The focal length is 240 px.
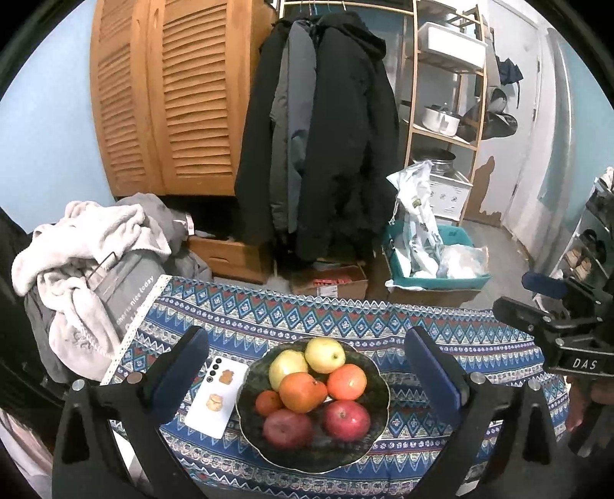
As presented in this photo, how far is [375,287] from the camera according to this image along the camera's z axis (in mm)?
801

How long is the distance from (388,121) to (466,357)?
0.636 m

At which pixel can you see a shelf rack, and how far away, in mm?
(442, 136), 650 mm

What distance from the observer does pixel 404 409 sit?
31.3 cm

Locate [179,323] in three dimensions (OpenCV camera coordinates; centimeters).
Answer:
(-27.4, 13.9, 44.6)

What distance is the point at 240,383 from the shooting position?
1.226ft

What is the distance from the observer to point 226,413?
32.2 centimetres

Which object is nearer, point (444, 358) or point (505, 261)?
point (444, 358)

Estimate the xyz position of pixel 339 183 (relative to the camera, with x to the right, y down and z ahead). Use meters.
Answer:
(0.085, -0.191, 0.569)

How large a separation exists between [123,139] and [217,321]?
32.21 inches

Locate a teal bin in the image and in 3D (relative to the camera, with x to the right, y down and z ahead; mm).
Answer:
(434, 253), at (403, -16, 660)

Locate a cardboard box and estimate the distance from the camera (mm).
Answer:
(330,282), 908 mm

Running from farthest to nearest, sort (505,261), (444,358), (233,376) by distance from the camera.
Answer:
(505,261) → (233,376) → (444,358)

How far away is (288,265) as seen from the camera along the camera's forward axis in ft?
3.290

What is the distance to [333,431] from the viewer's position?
0.903 ft

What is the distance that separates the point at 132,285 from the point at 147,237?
0.120 meters

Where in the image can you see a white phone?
(217, 399)

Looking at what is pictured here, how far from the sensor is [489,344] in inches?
16.28

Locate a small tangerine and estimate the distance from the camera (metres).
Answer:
(268, 403), 0.317 metres

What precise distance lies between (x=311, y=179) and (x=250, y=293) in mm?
310

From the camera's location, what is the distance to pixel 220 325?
18.29 inches

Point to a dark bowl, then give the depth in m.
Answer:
[374,432], 0.279 m

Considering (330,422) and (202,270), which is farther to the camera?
(202,270)
